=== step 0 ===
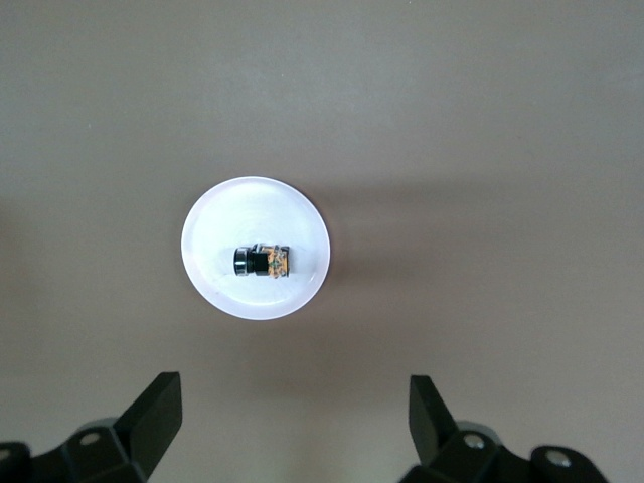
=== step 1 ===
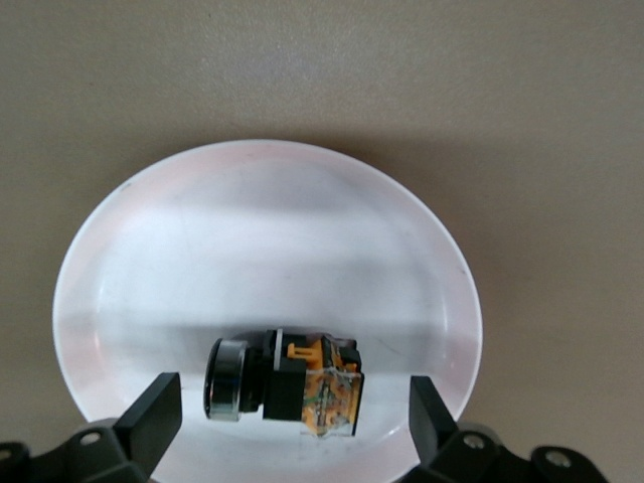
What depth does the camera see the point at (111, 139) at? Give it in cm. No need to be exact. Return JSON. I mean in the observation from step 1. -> {"value_cm": 16}
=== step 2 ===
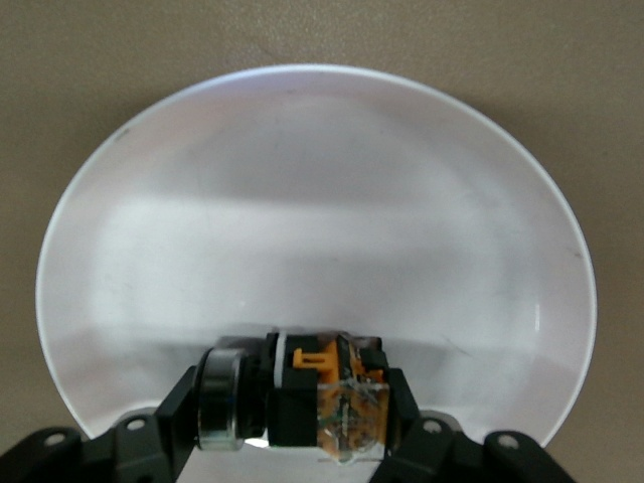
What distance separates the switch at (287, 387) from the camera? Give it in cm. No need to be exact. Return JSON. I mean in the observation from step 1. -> {"value_cm": 16}
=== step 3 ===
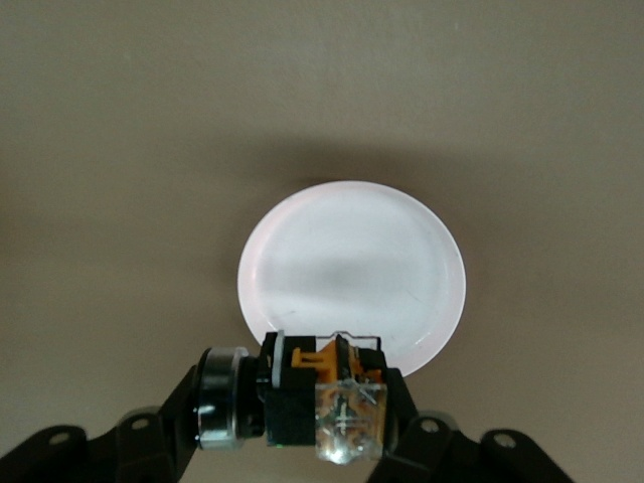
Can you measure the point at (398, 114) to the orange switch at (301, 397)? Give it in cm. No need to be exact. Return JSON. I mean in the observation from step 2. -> {"value_cm": 9}
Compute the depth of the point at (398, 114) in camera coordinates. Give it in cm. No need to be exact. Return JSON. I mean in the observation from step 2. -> {"value_cm": 12}
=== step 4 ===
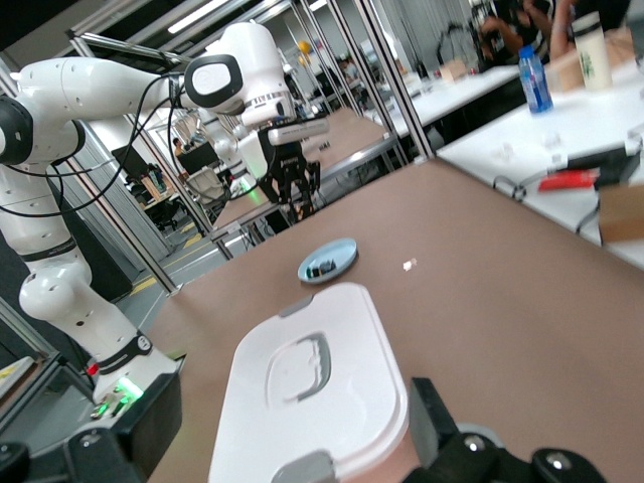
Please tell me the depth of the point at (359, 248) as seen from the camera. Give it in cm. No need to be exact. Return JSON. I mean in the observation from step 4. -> {"value_cm": 109}
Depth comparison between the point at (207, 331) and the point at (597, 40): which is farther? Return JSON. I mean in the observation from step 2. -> {"value": "point at (207, 331)"}
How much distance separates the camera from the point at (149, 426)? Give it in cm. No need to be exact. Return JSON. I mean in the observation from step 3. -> {"value_cm": 11}
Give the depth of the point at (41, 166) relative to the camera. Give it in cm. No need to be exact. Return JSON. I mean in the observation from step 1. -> {"value_cm": 16}
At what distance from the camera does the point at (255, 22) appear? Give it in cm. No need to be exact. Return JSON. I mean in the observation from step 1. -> {"value_cm": 15}
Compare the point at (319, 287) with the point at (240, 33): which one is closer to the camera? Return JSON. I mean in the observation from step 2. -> {"value": "point at (240, 33)"}
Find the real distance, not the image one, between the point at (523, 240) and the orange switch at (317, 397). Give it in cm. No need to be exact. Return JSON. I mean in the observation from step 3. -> {"value_cm": 25}
